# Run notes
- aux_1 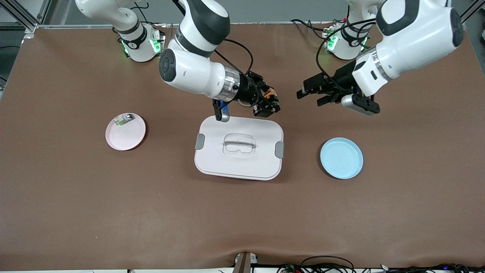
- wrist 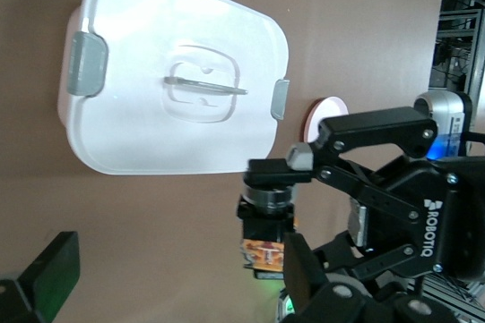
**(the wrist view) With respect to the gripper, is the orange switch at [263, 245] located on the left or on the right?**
The answer is right.

